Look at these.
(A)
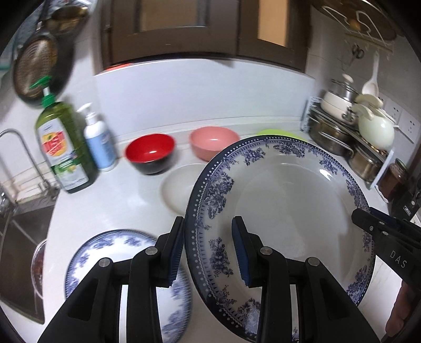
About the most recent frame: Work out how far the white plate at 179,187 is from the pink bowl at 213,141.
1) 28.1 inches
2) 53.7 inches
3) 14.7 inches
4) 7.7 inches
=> 4
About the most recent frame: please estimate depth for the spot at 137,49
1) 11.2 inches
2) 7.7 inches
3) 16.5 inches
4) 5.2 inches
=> 1
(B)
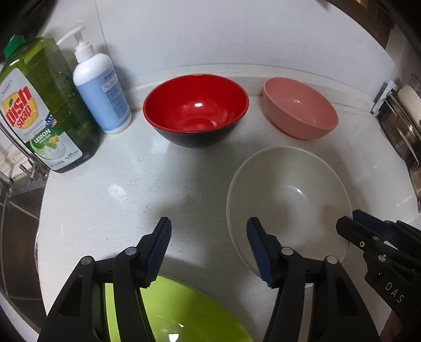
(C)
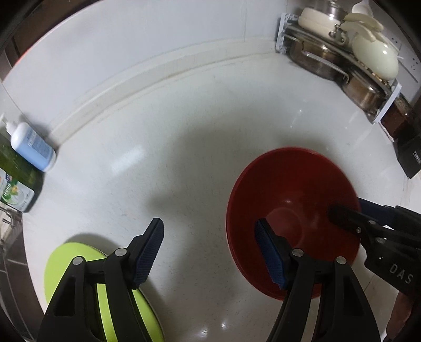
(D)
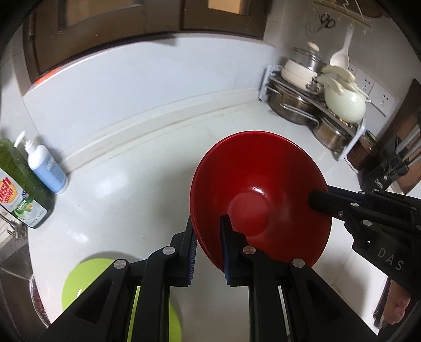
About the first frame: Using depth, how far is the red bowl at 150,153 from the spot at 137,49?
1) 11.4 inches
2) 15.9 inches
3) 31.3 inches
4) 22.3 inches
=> 1
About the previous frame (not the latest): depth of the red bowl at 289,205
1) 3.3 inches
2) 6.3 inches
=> 2
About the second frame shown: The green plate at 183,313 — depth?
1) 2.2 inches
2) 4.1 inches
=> 2
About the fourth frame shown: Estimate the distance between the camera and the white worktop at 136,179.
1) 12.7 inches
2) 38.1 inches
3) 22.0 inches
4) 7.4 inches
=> 1
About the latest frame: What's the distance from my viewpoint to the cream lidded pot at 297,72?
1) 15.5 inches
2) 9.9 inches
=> 1
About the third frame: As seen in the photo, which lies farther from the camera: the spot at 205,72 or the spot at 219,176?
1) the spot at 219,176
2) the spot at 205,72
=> 2
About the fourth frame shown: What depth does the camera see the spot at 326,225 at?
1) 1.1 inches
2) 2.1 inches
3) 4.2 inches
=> 3
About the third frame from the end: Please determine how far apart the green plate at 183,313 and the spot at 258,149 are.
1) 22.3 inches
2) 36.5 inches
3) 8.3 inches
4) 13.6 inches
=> 3
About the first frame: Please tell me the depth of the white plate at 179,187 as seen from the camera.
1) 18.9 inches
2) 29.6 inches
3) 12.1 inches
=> 3
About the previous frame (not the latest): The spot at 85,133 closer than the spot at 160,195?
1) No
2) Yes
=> 1
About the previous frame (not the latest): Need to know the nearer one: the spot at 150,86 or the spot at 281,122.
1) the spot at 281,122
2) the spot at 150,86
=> 1
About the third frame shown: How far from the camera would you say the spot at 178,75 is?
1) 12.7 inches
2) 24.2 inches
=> 1
